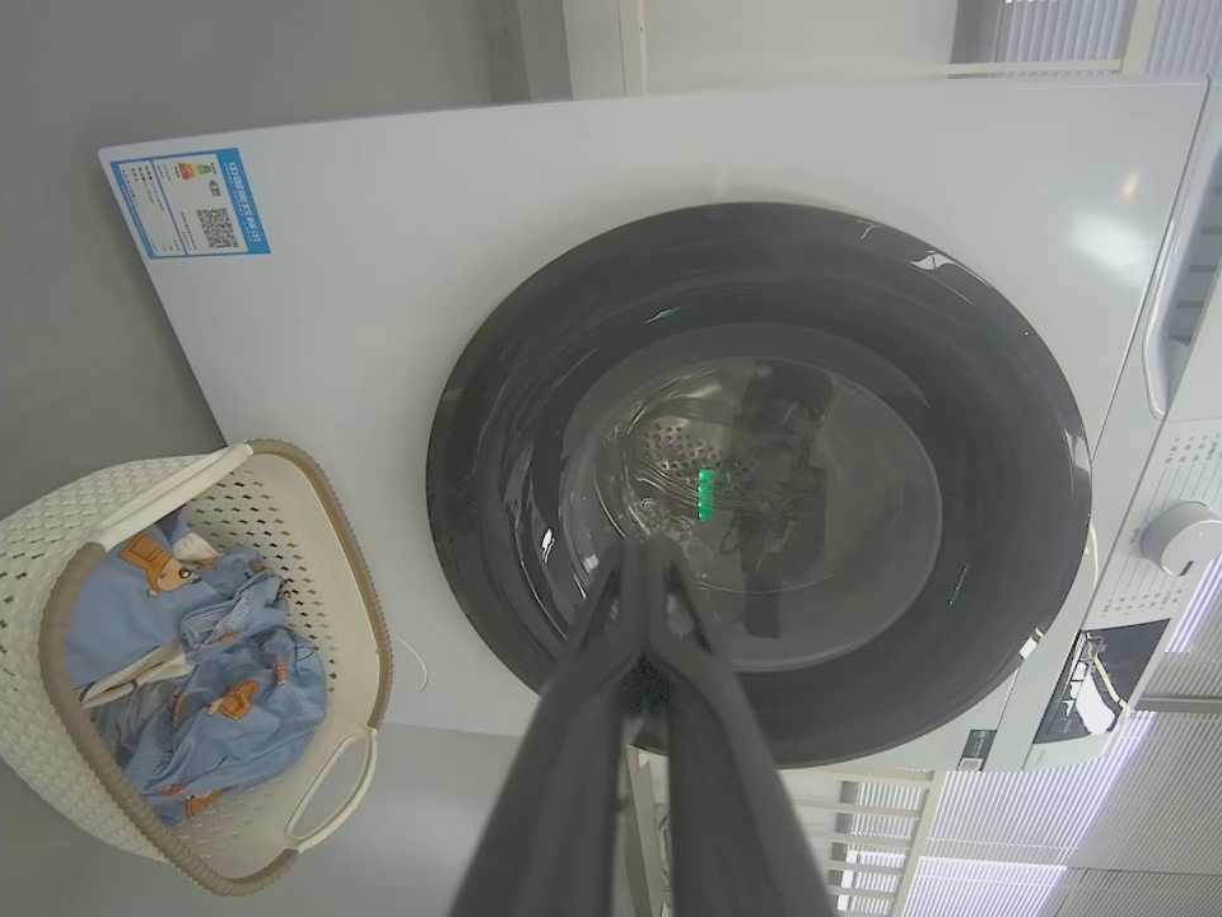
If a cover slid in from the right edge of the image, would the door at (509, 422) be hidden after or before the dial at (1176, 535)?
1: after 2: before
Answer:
1
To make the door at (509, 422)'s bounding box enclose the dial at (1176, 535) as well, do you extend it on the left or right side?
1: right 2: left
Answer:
1
